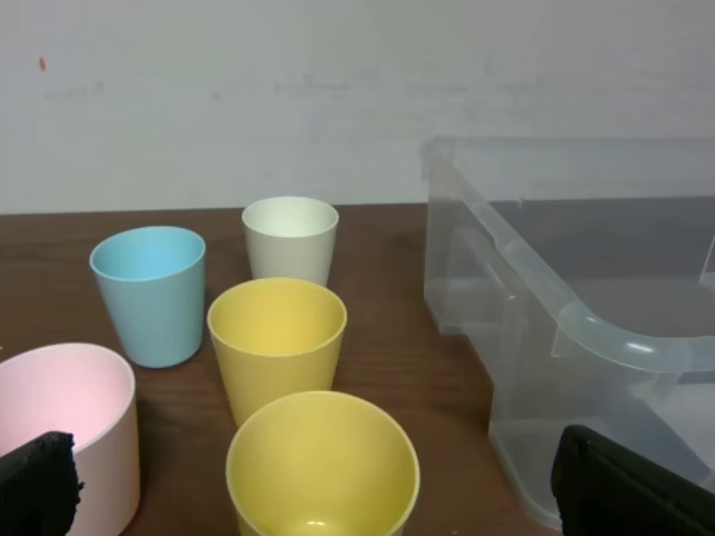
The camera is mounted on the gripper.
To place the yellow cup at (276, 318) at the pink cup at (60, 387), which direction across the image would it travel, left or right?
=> Left.
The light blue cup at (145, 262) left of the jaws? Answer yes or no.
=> Yes.
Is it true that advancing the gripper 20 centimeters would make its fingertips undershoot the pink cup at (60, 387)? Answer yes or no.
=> No.
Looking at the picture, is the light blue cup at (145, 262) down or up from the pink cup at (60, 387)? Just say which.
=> Up.
